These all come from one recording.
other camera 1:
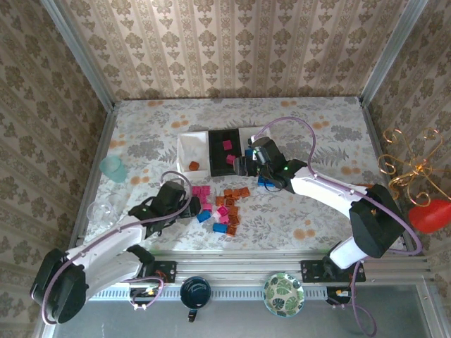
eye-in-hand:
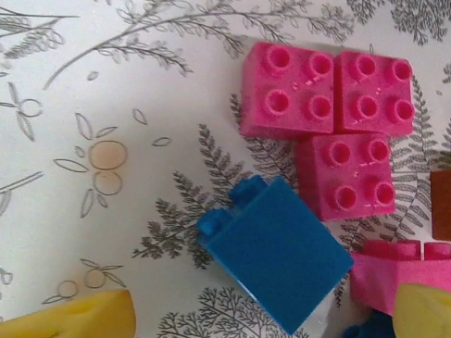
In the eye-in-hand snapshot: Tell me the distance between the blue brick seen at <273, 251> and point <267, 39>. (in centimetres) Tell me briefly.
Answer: The blue brick seen at <273, 251> and point <267, 39> sit about 9 centimeters from each other.
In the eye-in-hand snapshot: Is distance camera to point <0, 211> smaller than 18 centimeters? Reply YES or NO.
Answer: YES
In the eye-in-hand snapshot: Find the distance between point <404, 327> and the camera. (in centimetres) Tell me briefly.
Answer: Looking through the camera, point <404, 327> is about 8 centimeters away.
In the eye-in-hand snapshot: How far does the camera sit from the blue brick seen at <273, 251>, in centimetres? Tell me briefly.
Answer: The range from the camera to the blue brick seen at <273, 251> is 11 centimeters.
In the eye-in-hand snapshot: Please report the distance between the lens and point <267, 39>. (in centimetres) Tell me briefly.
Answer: Seen from the camera, point <267, 39> lies at a depth of 15 centimeters.
